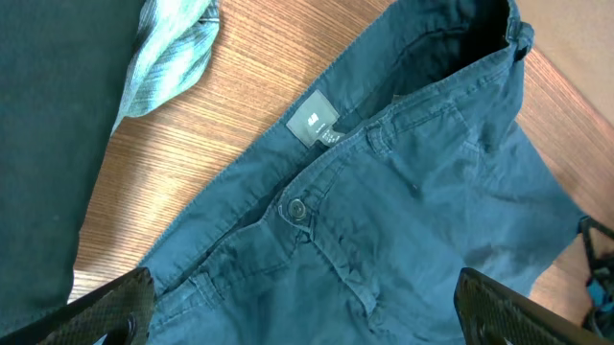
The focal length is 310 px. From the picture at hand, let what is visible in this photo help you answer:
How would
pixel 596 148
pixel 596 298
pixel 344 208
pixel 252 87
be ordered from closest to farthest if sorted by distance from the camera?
pixel 252 87 < pixel 344 208 < pixel 596 148 < pixel 596 298

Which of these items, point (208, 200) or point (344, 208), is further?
point (344, 208)

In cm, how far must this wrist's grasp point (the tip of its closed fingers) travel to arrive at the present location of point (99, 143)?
13.3

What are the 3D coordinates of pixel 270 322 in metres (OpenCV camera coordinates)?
(-0.030, 0.121, 0.251)

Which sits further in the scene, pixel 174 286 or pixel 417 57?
pixel 417 57

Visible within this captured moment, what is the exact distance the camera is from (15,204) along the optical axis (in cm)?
14.4

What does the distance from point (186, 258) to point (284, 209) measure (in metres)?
0.081

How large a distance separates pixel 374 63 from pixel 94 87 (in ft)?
0.667

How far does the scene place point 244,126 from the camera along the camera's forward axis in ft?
0.806

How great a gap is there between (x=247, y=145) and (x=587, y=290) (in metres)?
0.671

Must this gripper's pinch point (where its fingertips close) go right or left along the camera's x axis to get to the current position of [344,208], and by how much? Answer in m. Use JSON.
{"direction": "right", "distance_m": 0.033}

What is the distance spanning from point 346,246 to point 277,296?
0.072 metres

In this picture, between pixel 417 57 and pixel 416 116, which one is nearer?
pixel 416 116

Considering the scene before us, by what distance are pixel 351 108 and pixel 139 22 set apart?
0.164m

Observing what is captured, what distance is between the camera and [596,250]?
1.469ft

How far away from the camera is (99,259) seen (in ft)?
0.721

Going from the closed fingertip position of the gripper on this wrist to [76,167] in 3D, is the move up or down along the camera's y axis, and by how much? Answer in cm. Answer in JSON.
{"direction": "up", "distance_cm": 3.7}

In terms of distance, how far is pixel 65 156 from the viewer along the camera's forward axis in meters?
0.149

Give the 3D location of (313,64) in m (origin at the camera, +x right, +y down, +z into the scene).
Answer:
(0.005, -0.091, 0.260)

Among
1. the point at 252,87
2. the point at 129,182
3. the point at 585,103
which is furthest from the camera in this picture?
the point at 585,103

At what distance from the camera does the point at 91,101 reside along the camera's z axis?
15.1cm

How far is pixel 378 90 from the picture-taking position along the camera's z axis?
10.77 inches

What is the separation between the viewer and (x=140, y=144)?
21.8 cm

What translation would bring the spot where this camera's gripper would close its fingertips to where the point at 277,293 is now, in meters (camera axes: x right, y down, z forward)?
(-0.023, 0.064, 0.157)

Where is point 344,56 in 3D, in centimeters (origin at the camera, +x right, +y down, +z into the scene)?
(3.1, -9.7, 25.7)

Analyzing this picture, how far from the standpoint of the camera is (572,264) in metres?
0.514

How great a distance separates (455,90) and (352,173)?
0.104 m
